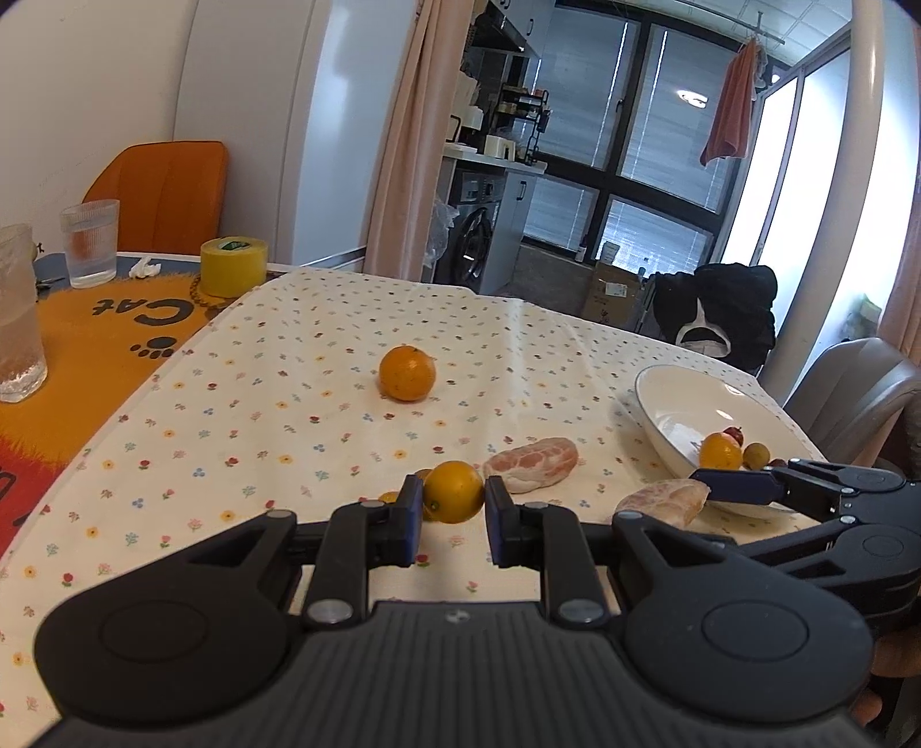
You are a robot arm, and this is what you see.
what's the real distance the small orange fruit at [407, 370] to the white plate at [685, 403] Approximately 27.3 cm.
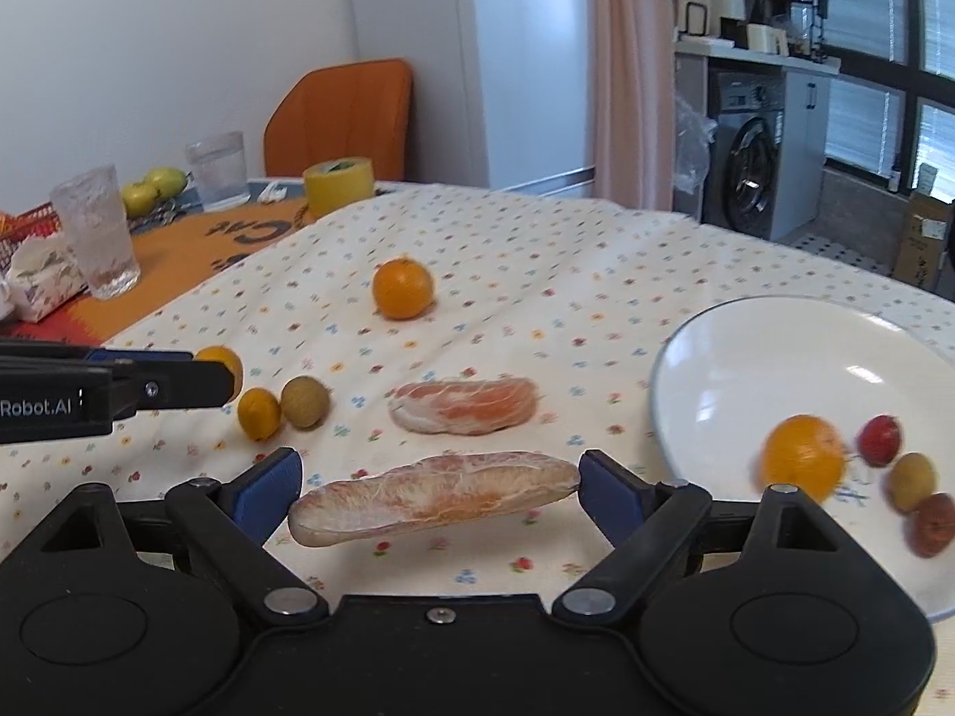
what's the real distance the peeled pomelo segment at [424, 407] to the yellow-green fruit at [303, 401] Approximately 6.3 cm.
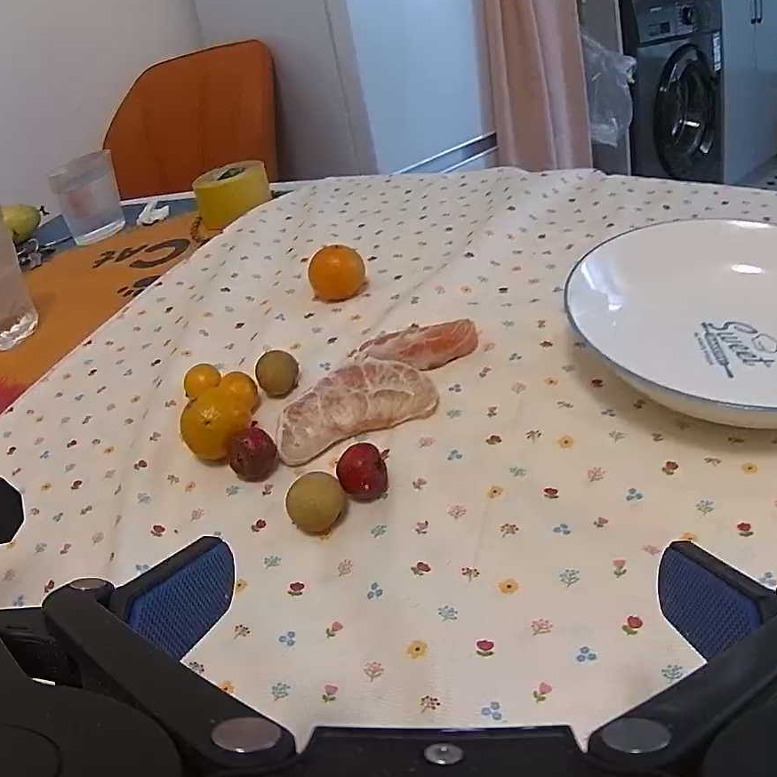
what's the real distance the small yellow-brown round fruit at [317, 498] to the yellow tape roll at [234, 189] Approximately 45.8 cm.
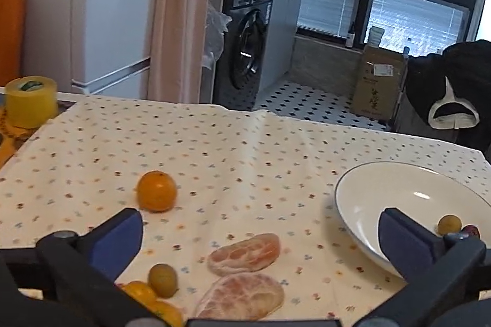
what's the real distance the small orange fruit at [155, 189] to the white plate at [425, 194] Approximately 31.8 cm.
